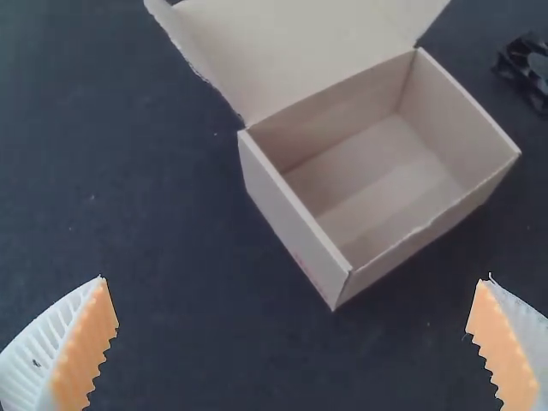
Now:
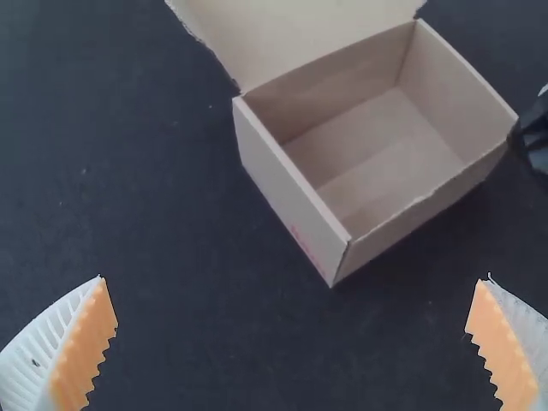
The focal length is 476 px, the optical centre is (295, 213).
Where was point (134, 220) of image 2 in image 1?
[143, 246]
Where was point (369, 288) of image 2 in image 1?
[370, 311]
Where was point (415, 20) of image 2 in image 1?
[416, 49]
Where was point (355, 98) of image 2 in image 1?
[356, 127]
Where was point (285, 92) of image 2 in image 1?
[288, 123]
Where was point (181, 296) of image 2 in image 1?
[189, 320]
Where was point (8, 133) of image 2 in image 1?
[16, 157]
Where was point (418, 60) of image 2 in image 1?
[417, 88]
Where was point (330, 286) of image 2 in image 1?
[333, 309]
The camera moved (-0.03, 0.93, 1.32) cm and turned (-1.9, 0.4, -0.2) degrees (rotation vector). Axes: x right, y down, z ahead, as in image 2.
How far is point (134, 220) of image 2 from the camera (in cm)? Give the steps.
Same point in image 1: (143, 246)
Lens distortion: too large to triangulate
Depth by eye: about 36.3 cm
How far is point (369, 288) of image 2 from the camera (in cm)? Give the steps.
Same point in image 1: (370, 311)
Lens distortion: small
Corrected for the turn = (370, 311) rotated by (1.9, -0.4, 0.2) degrees = (366, 295)
Shift in y = 295 - 288 = 7 px, too small to triangulate
Depth by eye: about 34.9 cm
